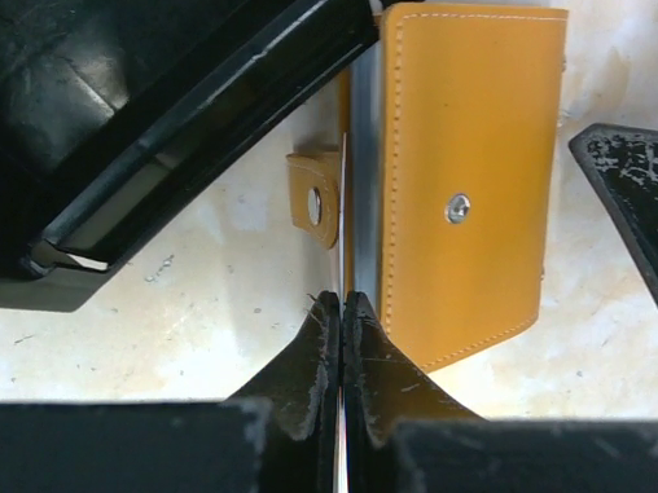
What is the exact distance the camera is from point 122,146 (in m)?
0.124

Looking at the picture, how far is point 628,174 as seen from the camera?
172 mm

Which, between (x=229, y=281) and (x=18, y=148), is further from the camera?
(x=229, y=281)

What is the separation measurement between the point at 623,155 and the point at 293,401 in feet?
0.473

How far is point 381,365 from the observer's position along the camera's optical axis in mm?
97

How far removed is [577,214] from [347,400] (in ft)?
0.520

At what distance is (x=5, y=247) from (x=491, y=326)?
5.32 inches

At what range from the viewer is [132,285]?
173 millimetres

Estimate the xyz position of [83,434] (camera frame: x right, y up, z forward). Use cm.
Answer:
(-1.5, -1.1, 3.4)

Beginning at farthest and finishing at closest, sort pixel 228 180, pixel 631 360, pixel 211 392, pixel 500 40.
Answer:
pixel 631 360, pixel 211 392, pixel 228 180, pixel 500 40

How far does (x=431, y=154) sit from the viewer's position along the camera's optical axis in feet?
0.466

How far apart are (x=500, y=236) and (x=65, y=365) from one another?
14.0cm

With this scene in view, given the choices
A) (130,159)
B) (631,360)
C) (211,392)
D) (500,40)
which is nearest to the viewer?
(130,159)

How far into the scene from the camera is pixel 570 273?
0.217 m

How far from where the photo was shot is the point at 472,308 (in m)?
0.169

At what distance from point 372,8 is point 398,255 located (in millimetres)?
61

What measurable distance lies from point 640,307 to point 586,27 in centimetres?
12.0

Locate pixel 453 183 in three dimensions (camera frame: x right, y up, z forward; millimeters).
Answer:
(34, 17, 149)

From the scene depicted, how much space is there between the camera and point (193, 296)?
0.180 m

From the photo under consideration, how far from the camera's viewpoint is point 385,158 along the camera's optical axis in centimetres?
13.5

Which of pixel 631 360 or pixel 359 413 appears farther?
pixel 631 360

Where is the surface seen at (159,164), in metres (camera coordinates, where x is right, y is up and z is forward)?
(-0.037, 0.018, 0.123)

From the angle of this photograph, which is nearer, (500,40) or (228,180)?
(500,40)
